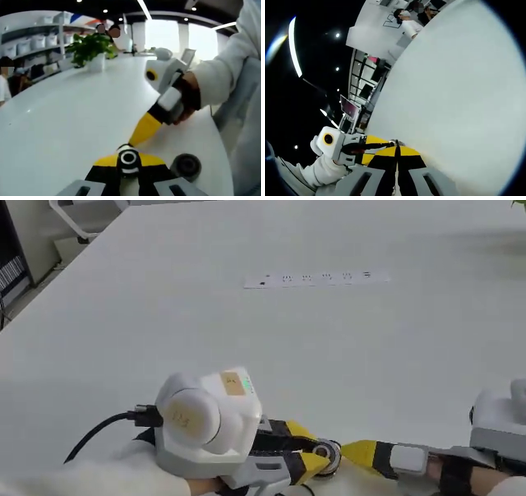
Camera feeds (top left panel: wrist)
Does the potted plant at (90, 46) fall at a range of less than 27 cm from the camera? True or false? False
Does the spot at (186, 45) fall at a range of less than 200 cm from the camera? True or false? False
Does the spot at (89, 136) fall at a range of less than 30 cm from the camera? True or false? True
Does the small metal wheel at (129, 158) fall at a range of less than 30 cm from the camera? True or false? True
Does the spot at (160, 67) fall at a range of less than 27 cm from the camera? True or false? True
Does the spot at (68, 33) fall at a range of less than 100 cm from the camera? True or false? False
